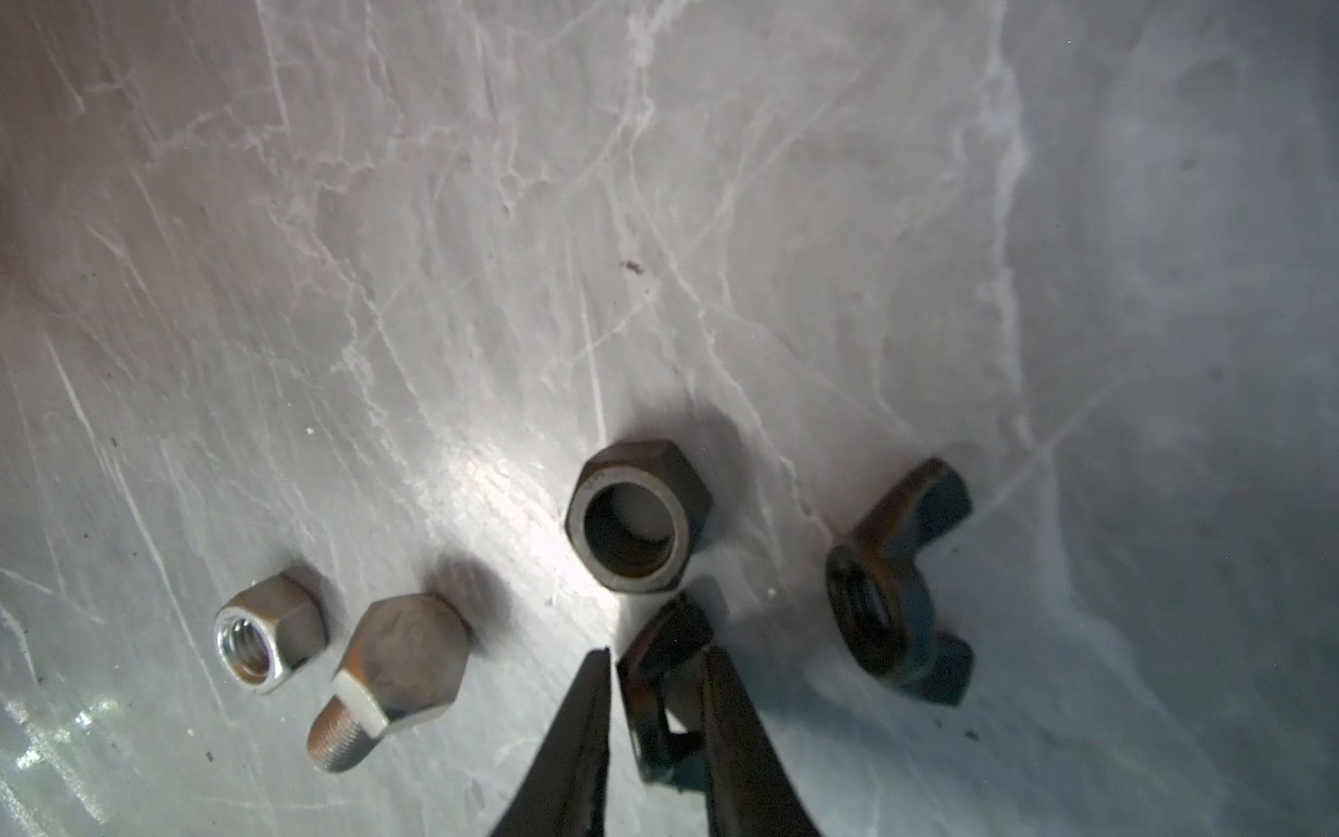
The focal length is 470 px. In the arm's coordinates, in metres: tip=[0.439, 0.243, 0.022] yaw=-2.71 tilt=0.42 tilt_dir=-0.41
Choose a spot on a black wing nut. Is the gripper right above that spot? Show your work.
Black wing nut: pixel (655, 674)
Spot straight below the gripper: (649, 674)
Error right in the picture ≈ 0.003 m
Error up in the picture ≈ 0.005 m
Picture right, in the arm's axes = (cos(yaw), sin(yaw)) = (cos(-2.71), sin(-2.71)) = (-0.908, -0.418)
Picture up, in the arm's axes = (-sin(yaw), cos(yaw)) = (0.418, -0.908)
Move = error right × picture right + error up × picture up = 0.003 × (-0.908, -0.418) + 0.005 × (0.418, -0.908) = (-0.001, -0.006) m
Goal = tip + move = (0.439, 0.243) + (-0.001, -0.006) = (0.438, 0.237) m
Distance to move = √((-0.001)² + (-0.006)²) = 0.006 m
Lined up (within 0.02 m)? 0.006 < 0.02, so yes
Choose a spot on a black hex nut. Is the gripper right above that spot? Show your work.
Black hex nut: pixel (633, 518)
Spot straight below the gripper: (649, 674)
Error right in the picture ≈ -0.005 m
Error up in the picture ≈ 0.030 m
Picture right, in the arm's axes = (cos(yaw), sin(yaw)) = (cos(-2.71), sin(-2.71)) = (-0.908, -0.418)
Picture up, in the arm's axes = (-sin(yaw), cos(yaw)) = (0.418, -0.908)
Move = error right × picture right + error up × picture up = -0.005 × (-0.908, -0.418) + 0.030 × (0.418, -0.908) = (0.017, -0.025) m
Goal = tip + move = (0.439, 0.243) + (0.017, -0.025) = (0.456, 0.218) m
Distance to move = √(0.017² + (-0.025)²) = 0.030 m
Lined up (within 0.02 m)? 0.030 ≥ 0.02, so no
